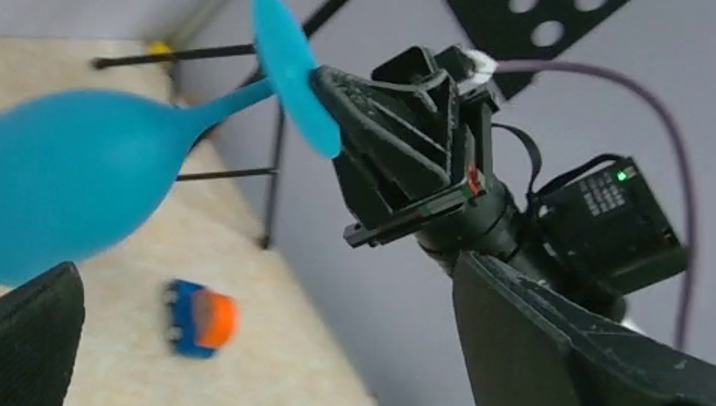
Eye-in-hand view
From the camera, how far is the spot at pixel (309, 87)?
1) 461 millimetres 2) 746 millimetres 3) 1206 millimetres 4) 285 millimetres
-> 4
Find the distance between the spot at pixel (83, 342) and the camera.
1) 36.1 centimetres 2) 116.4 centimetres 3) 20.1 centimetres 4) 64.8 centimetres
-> 4
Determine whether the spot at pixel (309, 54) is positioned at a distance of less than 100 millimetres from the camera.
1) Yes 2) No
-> 2
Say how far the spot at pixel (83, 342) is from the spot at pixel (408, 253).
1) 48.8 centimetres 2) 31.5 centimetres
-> 1
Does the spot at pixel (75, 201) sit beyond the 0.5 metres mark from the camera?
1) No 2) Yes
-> 1
